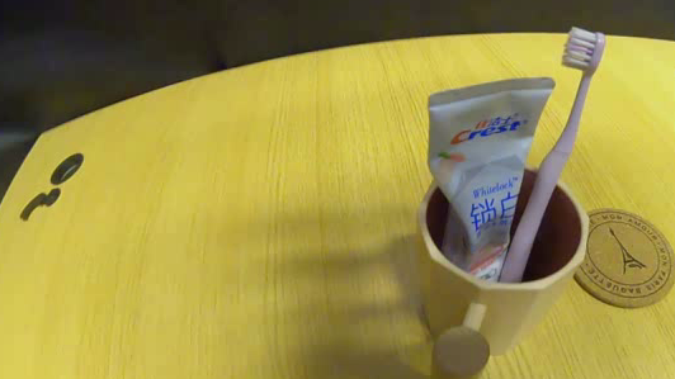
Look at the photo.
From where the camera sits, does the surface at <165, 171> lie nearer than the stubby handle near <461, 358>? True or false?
false
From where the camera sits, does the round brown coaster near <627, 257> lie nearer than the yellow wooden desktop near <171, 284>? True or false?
true
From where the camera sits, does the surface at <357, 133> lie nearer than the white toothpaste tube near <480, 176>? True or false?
false
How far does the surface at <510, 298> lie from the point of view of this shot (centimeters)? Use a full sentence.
The distance from the camera to the surface at <510, 298> is 14.6 cm.
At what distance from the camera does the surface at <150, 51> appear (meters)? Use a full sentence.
From the lens, the surface at <150, 51> is about 0.436 m away.
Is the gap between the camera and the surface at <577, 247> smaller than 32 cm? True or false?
true
